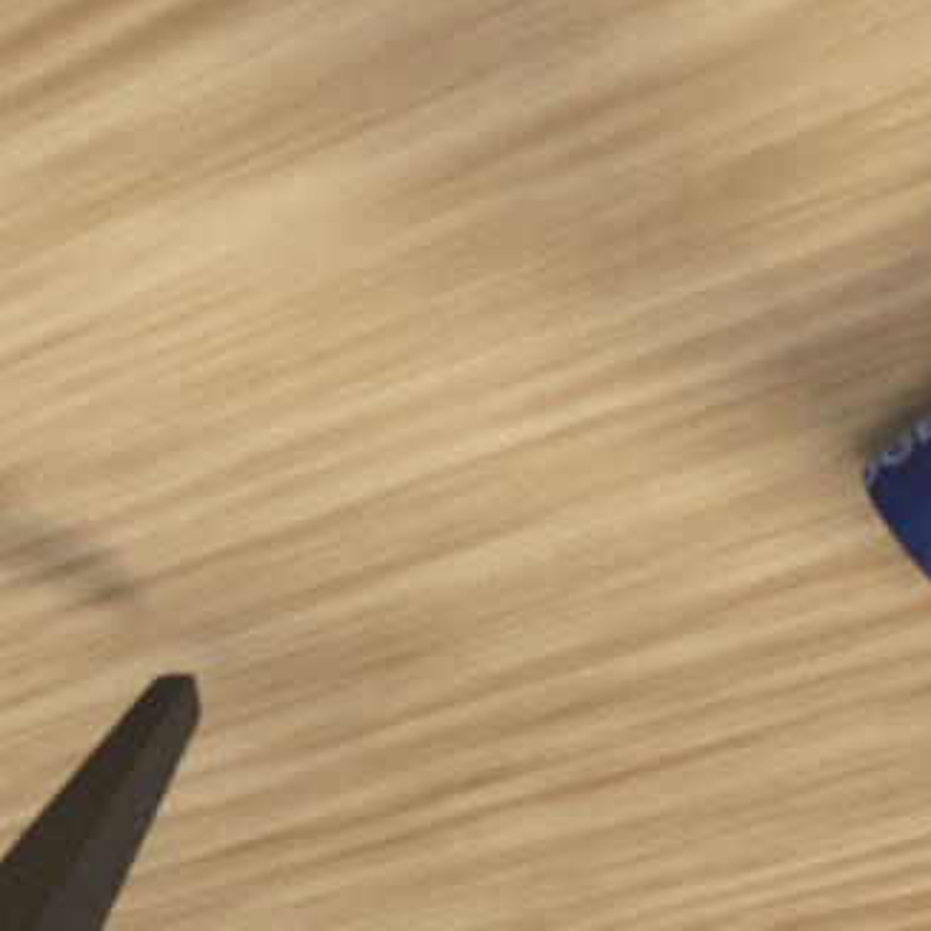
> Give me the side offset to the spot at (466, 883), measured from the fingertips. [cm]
About 2.4 cm to the left, I think.
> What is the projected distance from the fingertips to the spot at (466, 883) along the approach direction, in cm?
Still 1.1 cm.
